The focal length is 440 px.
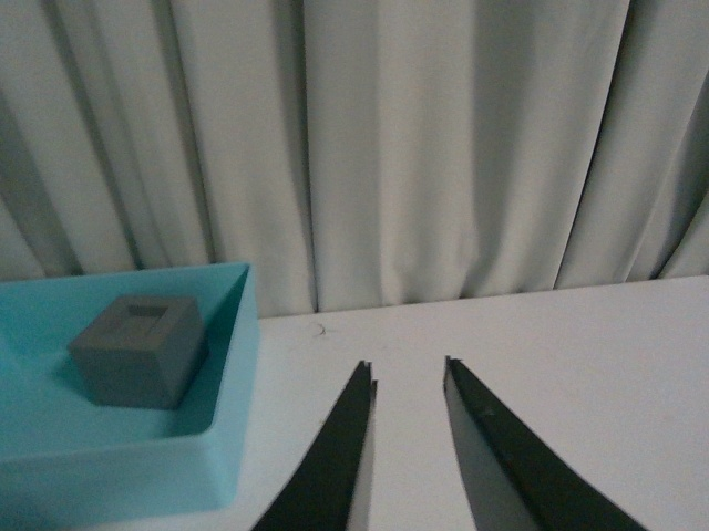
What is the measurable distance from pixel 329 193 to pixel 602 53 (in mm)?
298

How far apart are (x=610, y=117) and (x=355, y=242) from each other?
30.9cm

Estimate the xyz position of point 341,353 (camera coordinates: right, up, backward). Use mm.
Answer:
(-16, -99, -528)

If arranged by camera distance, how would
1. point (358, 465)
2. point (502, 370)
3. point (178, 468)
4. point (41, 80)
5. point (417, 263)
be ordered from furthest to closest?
point (417, 263) → point (502, 370) → point (41, 80) → point (178, 468) → point (358, 465)

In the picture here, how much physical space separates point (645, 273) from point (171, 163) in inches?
25.27

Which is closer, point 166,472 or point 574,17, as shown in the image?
point 166,472

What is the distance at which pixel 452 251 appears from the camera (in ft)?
1.870

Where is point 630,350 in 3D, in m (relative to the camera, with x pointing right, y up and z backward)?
(0.323, -0.093, -0.512)

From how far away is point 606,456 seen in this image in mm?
397

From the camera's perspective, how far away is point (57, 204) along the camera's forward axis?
454 millimetres

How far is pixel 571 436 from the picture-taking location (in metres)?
0.417

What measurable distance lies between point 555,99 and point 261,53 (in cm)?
29.4

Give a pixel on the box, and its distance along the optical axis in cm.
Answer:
[228,466], 35.8 cm

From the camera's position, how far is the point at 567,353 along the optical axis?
20.12 inches

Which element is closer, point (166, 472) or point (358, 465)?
point (358, 465)

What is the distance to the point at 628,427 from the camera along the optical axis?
1.382 feet

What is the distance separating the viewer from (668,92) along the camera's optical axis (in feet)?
1.464

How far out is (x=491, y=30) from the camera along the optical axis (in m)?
0.424
